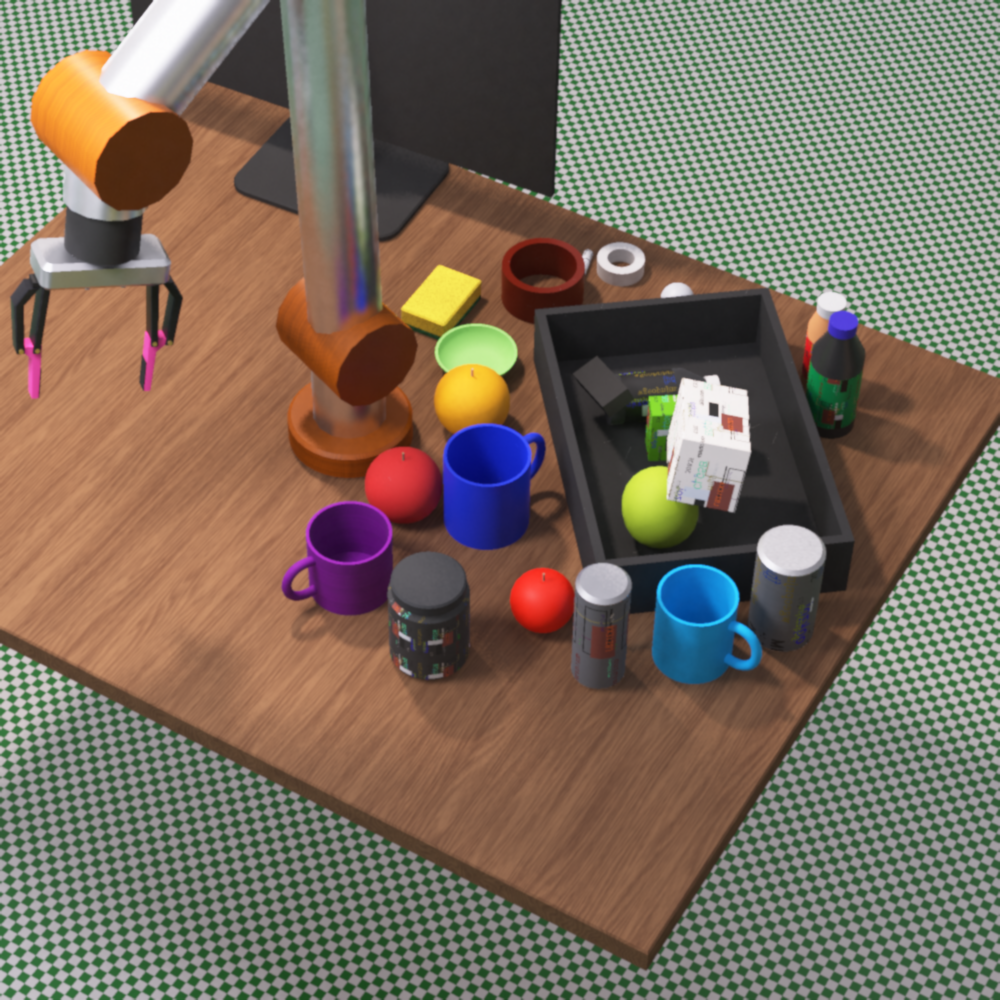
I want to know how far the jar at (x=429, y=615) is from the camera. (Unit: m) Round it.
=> It's about 2.3 meters away.
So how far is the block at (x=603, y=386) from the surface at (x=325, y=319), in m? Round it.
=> Looks like 0.3 meters.
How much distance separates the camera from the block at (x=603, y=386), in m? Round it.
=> Close to 2.6 meters.
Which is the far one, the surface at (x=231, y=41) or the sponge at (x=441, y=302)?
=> The sponge at (x=441, y=302) is the farther one.
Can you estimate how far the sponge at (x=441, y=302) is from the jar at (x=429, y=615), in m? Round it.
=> They're about 0.5 meters apart.
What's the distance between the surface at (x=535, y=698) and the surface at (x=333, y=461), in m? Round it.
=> I'd say 0.4 meters.
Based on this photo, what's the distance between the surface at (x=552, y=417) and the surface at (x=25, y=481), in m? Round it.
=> About 0.6 meters apart.
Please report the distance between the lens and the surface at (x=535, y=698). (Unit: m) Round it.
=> Estimated at 2.4 meters.
